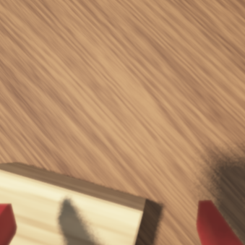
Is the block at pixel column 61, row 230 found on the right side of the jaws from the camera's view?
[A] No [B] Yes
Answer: [A]
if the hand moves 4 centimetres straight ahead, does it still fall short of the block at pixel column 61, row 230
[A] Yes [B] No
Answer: [B]
